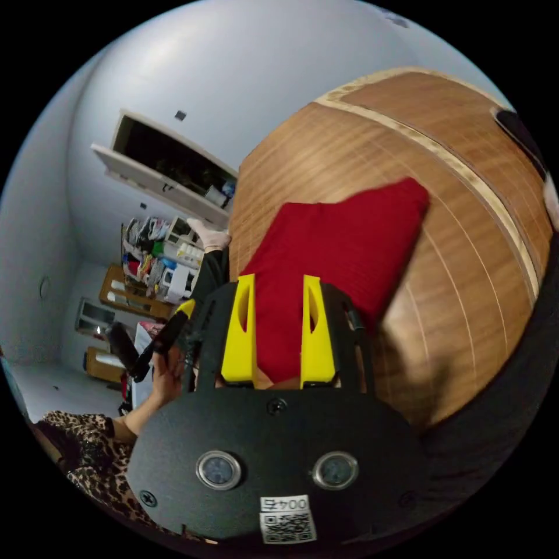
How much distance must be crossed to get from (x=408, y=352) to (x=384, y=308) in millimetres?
78

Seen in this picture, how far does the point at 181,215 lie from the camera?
215.9cm

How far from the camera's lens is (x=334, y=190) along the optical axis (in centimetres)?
35.4

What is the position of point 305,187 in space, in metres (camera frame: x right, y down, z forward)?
(0.074, -0.289, 0.437)

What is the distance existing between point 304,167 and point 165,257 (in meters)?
2.578

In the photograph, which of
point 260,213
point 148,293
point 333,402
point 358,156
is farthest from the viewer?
point 148,293

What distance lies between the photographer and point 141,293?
10.729 feet

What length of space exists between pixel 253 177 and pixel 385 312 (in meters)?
0.906

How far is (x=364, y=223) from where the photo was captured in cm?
24.8

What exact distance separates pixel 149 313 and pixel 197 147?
4.063m

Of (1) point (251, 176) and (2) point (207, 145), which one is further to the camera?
(2) point (207, 145)

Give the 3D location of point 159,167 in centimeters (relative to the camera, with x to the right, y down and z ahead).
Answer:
(-211.7, -200.3, 191.6)

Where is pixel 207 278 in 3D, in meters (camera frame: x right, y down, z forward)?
(-0.278, -0.017, 0.570)

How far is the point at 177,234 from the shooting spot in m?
2.126

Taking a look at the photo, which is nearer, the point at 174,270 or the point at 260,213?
the point at 260,213

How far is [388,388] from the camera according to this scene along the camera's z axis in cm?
17.6

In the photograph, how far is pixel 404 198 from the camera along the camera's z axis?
0.207 m

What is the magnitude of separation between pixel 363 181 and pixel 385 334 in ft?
1.060

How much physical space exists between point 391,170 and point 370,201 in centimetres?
12.0

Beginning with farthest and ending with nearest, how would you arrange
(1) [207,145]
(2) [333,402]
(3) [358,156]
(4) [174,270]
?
(4) [174,270], (1) [207,145], (3) [358,156], (2) [333,402]

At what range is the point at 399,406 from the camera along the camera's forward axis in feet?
0.501

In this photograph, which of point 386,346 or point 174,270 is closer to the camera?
point 386,346

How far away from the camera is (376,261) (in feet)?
0.708
